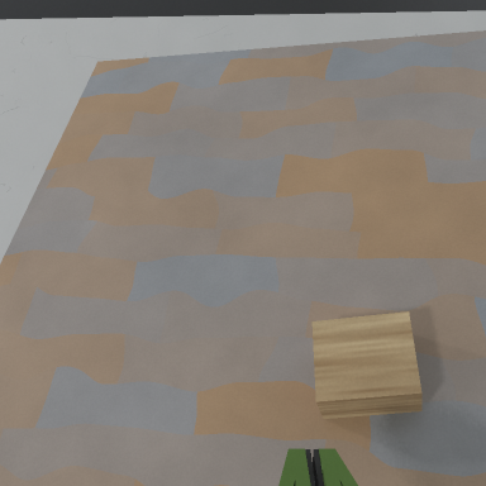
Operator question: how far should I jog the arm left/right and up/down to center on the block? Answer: 0.022 metres to the right; 0.003 metres up
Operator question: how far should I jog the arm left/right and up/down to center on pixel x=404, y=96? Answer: 0.059 metres to the right; 0.088 metres up
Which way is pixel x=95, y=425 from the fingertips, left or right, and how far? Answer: 0.076 metres to the left
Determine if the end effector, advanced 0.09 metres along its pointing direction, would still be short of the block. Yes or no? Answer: no
